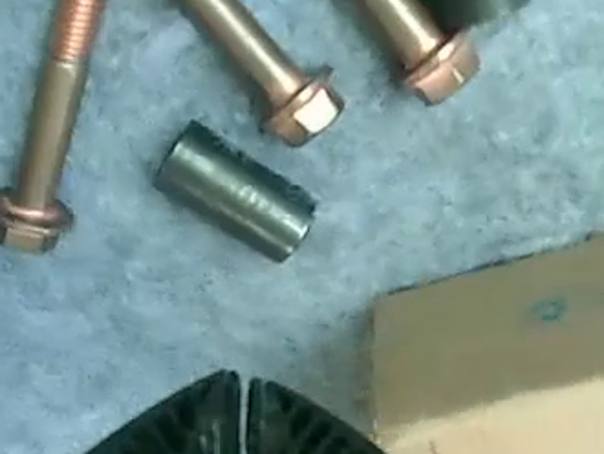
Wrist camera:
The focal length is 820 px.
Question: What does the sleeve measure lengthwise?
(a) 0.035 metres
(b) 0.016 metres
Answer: a

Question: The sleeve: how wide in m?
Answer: 0.016 metres.

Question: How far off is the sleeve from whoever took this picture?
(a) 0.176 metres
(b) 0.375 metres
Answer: a

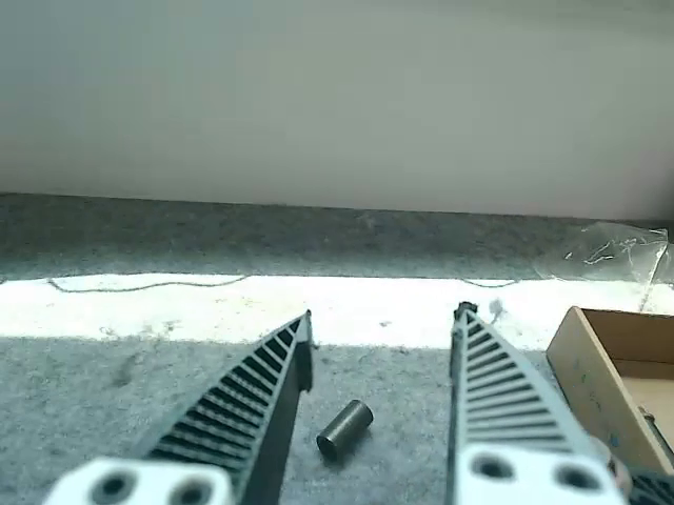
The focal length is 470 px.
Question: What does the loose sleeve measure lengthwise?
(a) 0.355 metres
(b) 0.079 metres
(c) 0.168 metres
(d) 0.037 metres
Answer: d

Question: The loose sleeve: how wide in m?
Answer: 0.018 metres.

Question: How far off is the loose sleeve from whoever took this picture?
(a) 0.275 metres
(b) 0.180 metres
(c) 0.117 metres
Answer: a

